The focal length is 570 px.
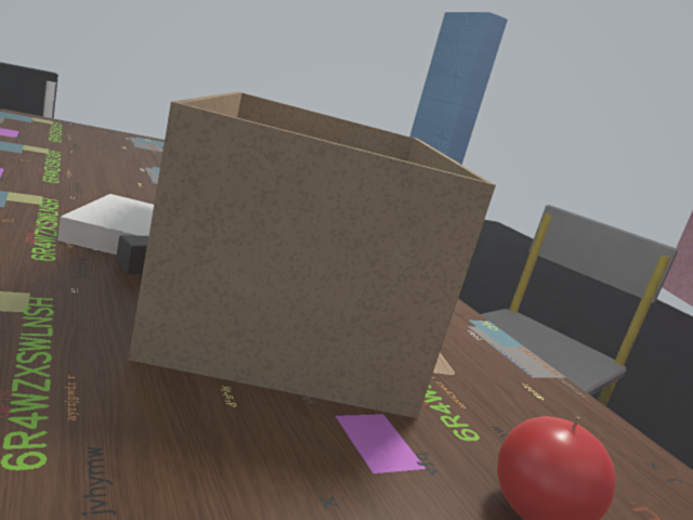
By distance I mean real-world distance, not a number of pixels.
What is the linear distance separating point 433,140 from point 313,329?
2.339m

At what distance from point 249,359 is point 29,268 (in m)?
0.289

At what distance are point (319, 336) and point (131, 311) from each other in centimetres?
21.1

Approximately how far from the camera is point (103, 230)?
699 mm

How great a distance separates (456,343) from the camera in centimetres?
71.9

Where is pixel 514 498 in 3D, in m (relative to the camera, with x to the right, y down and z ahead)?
(0.119, 0.168, 0.405)

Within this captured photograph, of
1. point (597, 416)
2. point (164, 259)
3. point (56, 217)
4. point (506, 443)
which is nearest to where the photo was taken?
point (506, 443)

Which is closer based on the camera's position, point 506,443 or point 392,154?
point 506,443

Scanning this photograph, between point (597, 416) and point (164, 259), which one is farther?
point (597, 416)

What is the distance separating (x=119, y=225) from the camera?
716mm

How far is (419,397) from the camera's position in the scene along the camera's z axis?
1.692 ft

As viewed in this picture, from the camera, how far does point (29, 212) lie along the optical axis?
772mm

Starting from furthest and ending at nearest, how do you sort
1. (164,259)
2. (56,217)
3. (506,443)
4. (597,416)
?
(56,217) > (597,416) > (164,259) > (506,443)

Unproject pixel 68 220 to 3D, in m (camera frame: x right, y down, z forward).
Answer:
(-0.336, -0.048, 0.696)

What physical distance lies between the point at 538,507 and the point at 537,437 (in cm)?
4.6

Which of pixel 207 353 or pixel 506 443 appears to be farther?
pixel 207 353

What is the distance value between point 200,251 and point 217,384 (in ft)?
0.380

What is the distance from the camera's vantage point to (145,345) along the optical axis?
0.488 meters

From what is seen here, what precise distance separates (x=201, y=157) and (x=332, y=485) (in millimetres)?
262

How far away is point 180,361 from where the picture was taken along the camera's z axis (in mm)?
494

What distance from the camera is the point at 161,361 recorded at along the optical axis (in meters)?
0.493

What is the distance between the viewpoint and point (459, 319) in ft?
2.660

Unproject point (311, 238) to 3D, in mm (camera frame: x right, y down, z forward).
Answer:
(-29, -17, 467)
